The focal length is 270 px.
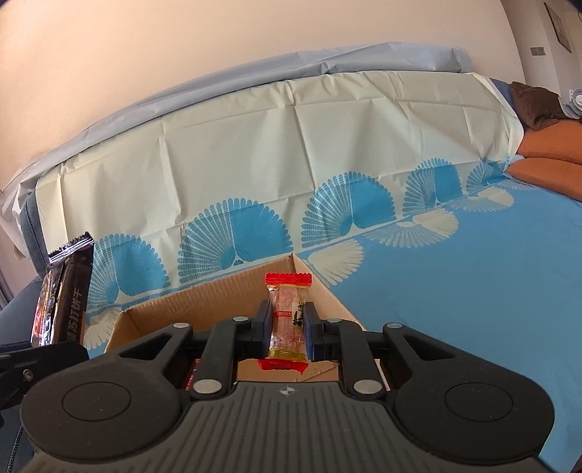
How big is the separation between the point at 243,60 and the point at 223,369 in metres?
0.832

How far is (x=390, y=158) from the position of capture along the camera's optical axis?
0.667m

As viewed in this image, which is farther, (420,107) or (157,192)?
(420,107)

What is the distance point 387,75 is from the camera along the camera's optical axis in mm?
654

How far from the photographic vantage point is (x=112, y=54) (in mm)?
539

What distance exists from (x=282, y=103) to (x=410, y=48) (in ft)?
1.852

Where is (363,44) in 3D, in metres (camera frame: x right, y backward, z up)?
(0.250, -0.705, 0.668)

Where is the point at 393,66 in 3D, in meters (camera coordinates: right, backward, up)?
(0.327, -0.669, 0.554)

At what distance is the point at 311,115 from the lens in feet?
2.007

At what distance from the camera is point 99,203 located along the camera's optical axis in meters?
0.519

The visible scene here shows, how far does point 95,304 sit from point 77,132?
51.5 cm

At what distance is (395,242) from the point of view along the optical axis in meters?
0.594

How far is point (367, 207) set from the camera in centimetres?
66.7

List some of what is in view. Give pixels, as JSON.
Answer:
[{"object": "small red-ended clear-wrapped sweet", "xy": [287, 316]}]

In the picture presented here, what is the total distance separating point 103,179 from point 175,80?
35.2cm

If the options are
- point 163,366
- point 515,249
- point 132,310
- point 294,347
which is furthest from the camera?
point 515,249

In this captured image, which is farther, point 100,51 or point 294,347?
point 100,51

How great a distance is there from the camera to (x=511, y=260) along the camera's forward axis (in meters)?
0.405
